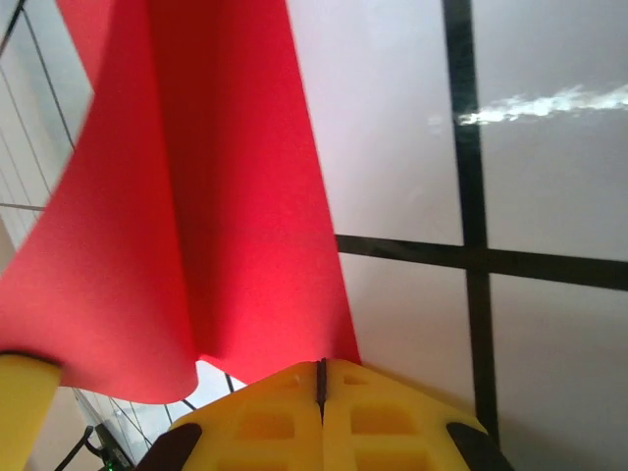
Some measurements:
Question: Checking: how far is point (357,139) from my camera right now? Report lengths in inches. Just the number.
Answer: 2.7

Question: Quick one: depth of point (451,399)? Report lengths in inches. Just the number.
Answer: 2.9

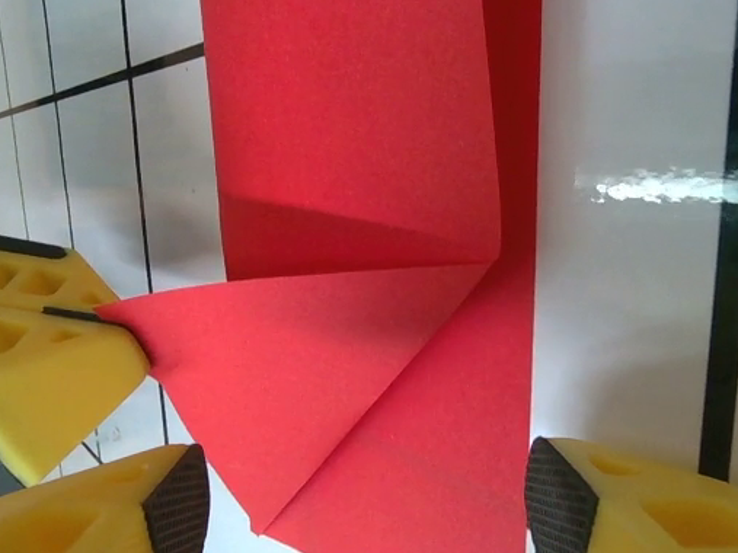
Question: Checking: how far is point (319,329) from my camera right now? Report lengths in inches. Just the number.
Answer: 4.9

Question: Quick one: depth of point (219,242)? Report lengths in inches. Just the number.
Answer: 7.1

